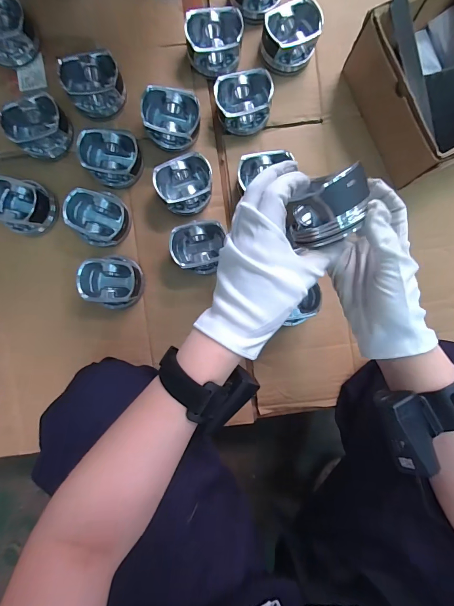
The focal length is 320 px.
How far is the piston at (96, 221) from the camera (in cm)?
43.6
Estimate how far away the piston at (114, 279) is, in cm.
44.0
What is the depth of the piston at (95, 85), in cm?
43.6
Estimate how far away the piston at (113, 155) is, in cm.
43.7
